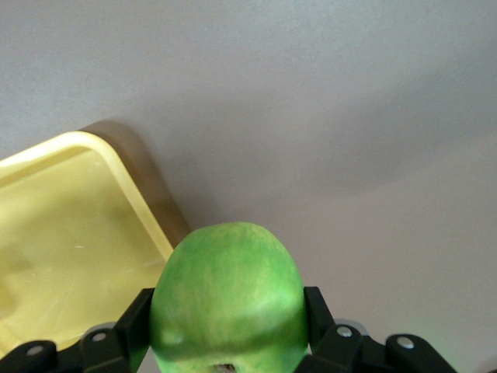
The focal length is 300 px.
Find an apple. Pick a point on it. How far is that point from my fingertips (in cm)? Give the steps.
Where the fingertips would meet: at (230, 297), depth ≈ 16.4 cm
Apple: at (228, 306), depth ≈ 12.1 cm
Ahead = object depth - fingertip depth = 12.1 - 16.4 = -4.3 cm
Right of the fingertips ≈ 0.2 cm
Down from the fingertips ≈ -1.2 cm
Total distance = √(ahead² + right² + down²) = √((-4.3)² + 0.2² + (-1.2)²) = 4.5 cm
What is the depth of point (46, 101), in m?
0.29
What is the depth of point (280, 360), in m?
0.12
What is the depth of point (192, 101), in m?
0.29
